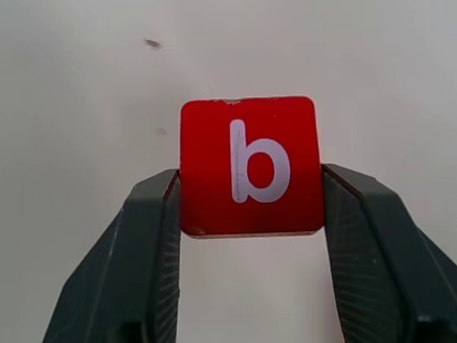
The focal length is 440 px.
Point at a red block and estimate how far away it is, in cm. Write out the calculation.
Location: (250, 163)
Opposite edges: (180, 169), (319, 164)
Apparent span = √((319 − 180)² + (169 − 164)²) = 139 px
Real span ≈ 3.1 cm
Distance from the camera = focal length × real span ÷ apparent span = 440 × 3.1 ÷ 139 = 9.8 cm
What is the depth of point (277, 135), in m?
0.100
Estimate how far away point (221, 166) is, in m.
0.099
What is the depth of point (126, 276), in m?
0.063
